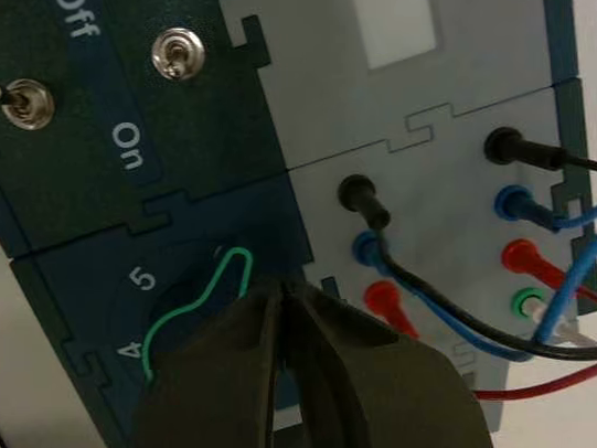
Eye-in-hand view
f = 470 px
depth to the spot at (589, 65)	21.0 centimeters
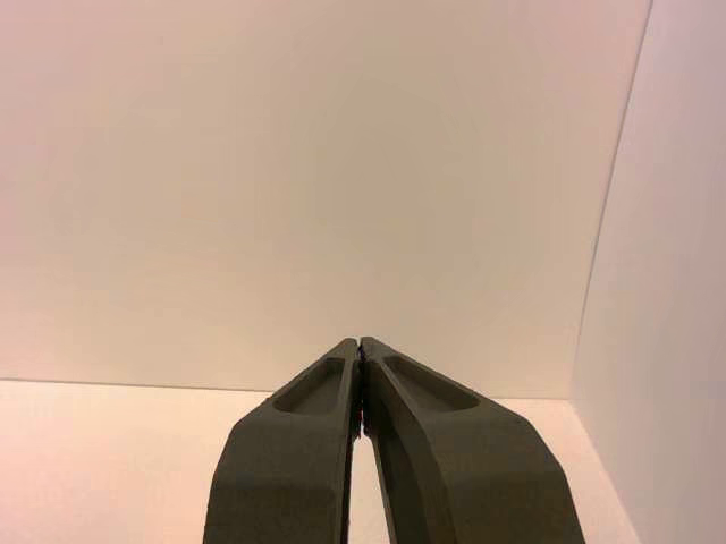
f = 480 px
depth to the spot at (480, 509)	7.0 centimeters
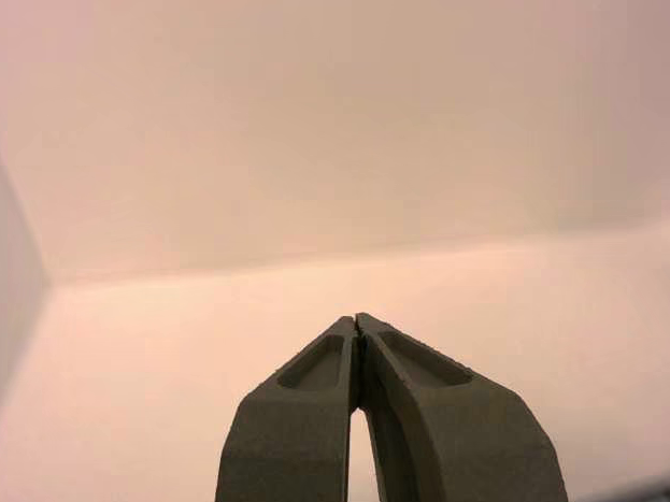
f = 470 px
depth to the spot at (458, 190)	58.4 centimeters
